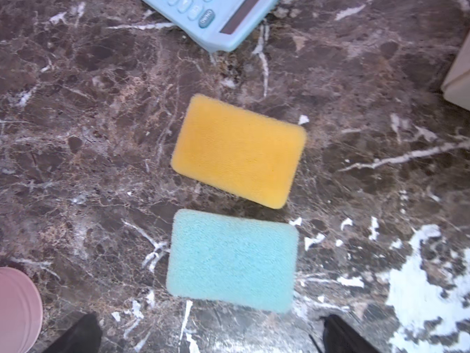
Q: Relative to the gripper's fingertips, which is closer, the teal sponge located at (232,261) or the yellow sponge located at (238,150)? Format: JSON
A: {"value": "teal sponge"}
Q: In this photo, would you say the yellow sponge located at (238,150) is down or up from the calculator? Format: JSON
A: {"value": "down"}
